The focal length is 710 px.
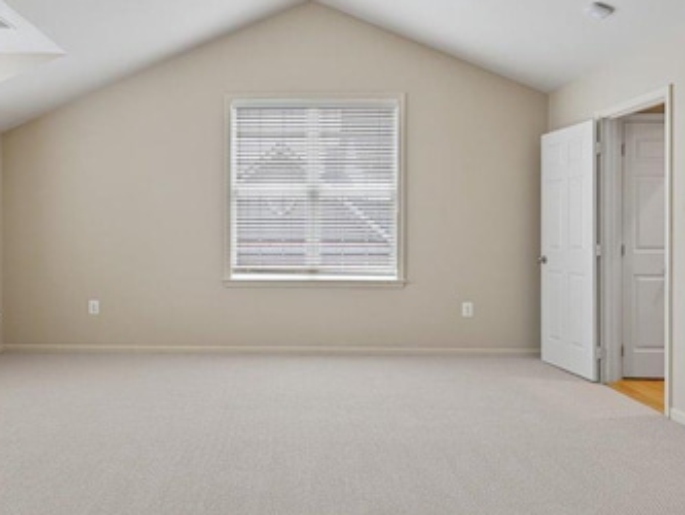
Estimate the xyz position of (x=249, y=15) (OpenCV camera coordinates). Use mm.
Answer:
(-804, -2084, 6003)

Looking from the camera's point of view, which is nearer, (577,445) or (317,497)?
(317,497)

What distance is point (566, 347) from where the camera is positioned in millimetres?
6075

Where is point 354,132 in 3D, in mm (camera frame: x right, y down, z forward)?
(95, -1139, 6525)

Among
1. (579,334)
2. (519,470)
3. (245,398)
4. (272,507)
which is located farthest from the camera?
(579,334)

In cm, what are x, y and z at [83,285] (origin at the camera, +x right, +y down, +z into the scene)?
(-238, 26, 632)

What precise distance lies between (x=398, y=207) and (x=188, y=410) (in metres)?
2.92

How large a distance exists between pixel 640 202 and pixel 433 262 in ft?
5.66

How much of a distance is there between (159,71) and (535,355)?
4.23m

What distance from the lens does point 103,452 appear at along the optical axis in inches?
142

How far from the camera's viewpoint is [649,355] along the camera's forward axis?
591cm

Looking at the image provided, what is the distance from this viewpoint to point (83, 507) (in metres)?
2.88

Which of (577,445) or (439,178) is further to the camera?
(439,178)

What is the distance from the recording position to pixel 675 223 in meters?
4.62

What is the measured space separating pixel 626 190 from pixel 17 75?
4730 millimetres

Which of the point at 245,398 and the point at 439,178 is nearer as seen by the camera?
the point at 245,398

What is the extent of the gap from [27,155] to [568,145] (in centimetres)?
470

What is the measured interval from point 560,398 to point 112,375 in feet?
10.7

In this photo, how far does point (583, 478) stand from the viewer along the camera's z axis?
11.5 ft

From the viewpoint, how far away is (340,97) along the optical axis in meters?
6.44

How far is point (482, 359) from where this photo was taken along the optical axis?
6.46m

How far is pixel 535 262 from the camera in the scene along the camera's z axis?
6.67m

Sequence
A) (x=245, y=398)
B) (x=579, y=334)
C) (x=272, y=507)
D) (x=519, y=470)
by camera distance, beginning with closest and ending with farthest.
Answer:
(x=272, y=507) < (x=519, y=470) < (x=245, y=398) < (x=579, y=334)
